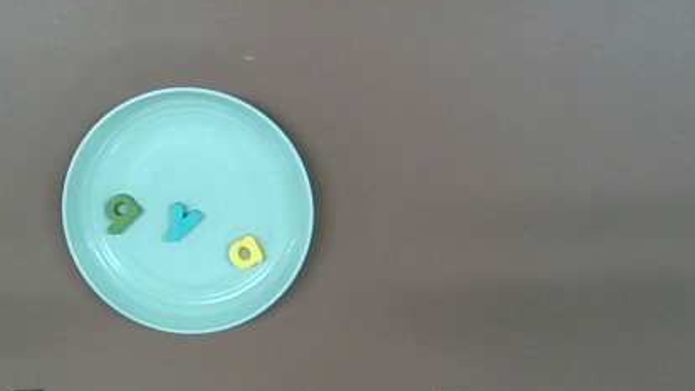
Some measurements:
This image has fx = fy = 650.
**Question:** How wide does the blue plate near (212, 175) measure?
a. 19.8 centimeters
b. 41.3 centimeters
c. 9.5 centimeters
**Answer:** a

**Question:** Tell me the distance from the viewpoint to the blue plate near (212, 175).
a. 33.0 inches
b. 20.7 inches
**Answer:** b

